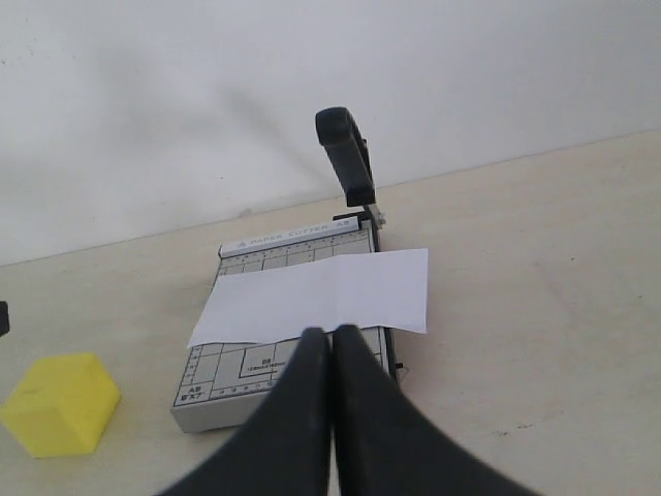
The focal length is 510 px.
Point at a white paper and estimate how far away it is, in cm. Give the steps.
Position in the image: (368, 289)
Opposite edges: (206, 305), (426, 290)
Size in the image = √((426 - 206)² + (305 - 290)²) = 221 px
True size ≈ 21.7 cm
Distance from the camera = focal length · true size / size in the image = 510 · 21.7 / 221 = 50.1 cm
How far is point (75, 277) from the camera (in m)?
0.706
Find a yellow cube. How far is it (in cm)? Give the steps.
Position in the image: (58, 410)
Opposite edges: (25, 376), (101, 434)
Size in the image = √((101 - 25)² + (434 - 376)²) = 96 px
True size ≈ 8.3 cm
Distance from the camera = focal length · true size / size in the image = 510 · 8.3 / 96 = 44.1 cm
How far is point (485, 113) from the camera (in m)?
0.628
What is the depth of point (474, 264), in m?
0.512
